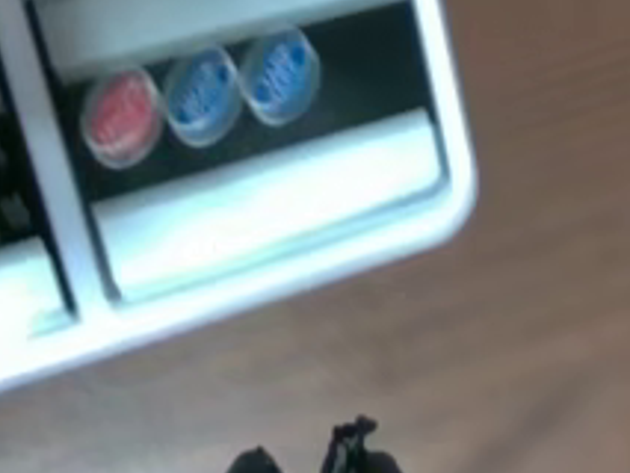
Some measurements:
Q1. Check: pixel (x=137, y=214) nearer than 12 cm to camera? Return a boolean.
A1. False

